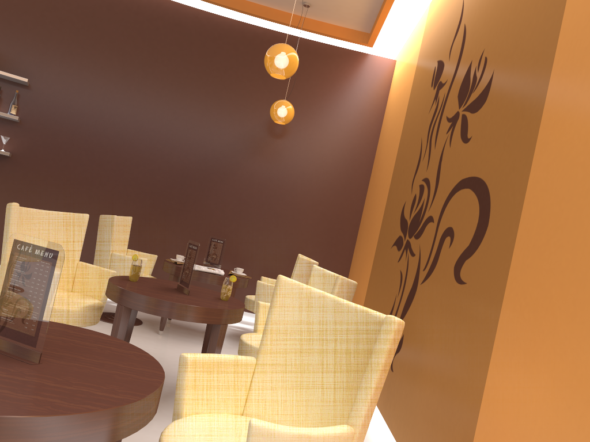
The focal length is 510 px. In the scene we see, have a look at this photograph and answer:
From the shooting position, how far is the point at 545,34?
230cm

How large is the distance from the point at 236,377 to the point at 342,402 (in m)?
0.43

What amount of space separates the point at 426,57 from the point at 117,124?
12.5ft

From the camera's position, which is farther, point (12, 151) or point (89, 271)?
point (12, 151)

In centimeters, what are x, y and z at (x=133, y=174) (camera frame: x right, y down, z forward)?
(-204, -59, 647)

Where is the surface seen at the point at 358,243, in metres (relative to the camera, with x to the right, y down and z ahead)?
(0.81, 0.29, 6.49)

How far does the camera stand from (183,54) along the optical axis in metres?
6.57

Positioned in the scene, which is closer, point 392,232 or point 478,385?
point 478,385

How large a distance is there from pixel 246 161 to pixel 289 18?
6.32ft

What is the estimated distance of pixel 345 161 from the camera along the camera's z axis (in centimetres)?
677

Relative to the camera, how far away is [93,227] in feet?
20.9

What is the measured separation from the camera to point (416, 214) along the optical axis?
3.88m

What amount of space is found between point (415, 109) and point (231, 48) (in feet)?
9.70

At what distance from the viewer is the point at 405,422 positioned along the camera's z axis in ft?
9.95

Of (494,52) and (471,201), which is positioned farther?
(494,52)

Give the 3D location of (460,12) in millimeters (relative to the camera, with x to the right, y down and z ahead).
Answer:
(1279, -1613, 3958)

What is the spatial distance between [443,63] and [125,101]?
13.3 feet

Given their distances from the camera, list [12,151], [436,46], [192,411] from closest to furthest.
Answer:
[192,411]
[436,46]
[12,151]

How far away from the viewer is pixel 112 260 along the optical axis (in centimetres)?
477

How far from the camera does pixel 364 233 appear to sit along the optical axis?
621cm

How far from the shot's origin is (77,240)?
3.64 meters

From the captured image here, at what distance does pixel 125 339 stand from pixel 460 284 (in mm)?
2226

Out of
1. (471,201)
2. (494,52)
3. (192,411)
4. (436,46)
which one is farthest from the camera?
(436,46)
